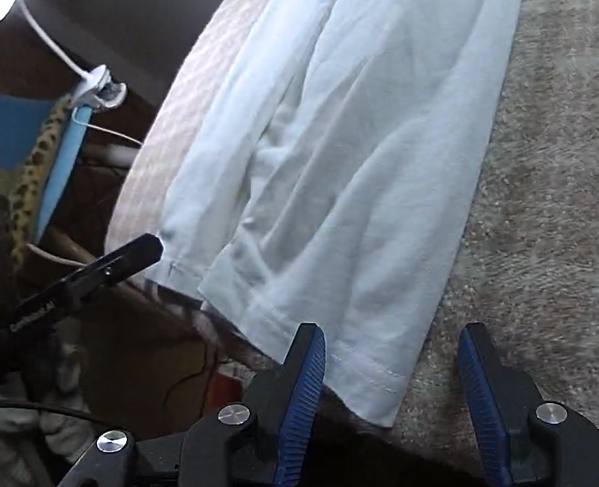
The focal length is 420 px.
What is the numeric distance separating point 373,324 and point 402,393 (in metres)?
0.025

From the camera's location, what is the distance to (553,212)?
107mm

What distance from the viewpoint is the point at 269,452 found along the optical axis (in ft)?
0.243

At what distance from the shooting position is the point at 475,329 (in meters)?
0.101

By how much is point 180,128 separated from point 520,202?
1.111ft

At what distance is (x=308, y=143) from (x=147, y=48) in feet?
4.765

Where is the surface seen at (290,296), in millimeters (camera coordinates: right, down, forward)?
(-4, 21, 163)

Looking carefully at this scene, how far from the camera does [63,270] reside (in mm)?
773

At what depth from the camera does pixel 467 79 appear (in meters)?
0.145

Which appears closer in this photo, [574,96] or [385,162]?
[574,96]

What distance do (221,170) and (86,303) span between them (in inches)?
4.61

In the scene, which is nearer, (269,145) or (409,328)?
(409,328)

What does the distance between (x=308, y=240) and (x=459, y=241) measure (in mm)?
67

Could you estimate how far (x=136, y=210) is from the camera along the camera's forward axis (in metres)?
0.392

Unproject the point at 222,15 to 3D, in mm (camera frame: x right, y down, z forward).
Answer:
(-110, -284, 465)

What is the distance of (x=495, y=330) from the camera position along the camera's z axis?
110mm

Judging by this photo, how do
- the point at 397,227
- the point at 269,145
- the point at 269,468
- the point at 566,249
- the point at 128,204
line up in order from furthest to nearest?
the point at 128,204 > the point at 269,145 > the point at 397,227 > the point at 566,249 > the point at 269,468

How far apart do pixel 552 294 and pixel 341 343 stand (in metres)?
0.073

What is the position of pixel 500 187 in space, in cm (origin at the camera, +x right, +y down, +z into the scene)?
(6.4, -1.8, 12.1)

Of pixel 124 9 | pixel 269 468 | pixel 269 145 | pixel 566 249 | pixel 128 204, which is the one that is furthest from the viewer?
pixel 124 9

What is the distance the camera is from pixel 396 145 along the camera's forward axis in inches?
6.27

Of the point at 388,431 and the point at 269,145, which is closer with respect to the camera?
the point at 388,431

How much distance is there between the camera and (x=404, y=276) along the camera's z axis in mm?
134
